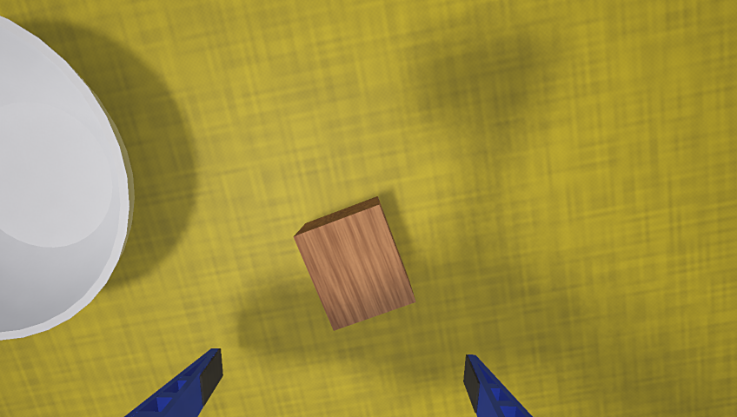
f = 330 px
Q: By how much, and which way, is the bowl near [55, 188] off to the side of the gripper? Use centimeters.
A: left by 12.0 cm
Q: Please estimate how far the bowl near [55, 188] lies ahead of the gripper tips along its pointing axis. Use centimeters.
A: around 1.5 cm
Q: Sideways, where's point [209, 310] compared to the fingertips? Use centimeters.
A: left by 6.2 cm
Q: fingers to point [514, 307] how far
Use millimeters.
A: around 80 mm
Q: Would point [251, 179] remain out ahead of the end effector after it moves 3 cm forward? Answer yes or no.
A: no
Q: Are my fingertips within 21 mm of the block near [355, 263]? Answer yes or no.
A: no
